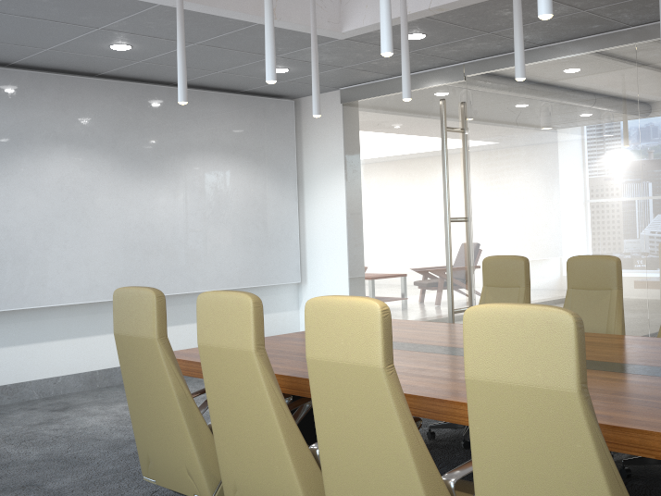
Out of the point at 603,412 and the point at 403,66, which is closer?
the point at 603,412

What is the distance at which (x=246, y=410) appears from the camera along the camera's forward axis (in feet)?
12.6

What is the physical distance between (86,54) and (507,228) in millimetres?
4725

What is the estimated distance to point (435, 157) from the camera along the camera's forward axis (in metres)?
9.52

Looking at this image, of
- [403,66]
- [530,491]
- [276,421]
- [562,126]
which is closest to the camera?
[530,491]

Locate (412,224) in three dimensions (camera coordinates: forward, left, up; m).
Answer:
(9.82, -0.98, 0.28)

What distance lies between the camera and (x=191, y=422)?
432 cm

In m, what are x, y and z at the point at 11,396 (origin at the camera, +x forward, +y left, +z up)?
(8.62, 3.29, -1.53)

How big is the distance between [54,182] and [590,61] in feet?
18.6

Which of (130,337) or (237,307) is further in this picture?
(130,337)

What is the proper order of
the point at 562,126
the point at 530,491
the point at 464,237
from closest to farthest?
the point at 530,491
the point at 562,126
the point at 464,237

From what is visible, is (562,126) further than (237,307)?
Yes

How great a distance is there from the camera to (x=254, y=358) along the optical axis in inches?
145

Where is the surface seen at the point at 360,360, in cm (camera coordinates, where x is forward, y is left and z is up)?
(320, -12, -43)

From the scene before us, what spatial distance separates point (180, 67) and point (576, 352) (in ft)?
13.7

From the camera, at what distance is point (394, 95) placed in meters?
9.93

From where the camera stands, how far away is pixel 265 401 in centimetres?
373

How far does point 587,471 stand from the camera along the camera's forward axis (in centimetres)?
260

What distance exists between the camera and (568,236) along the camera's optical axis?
8324 millimetres

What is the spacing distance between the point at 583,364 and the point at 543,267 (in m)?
6.17

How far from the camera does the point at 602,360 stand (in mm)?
4554

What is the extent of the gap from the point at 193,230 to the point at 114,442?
3.60 metres

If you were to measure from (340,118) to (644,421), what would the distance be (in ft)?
26.0
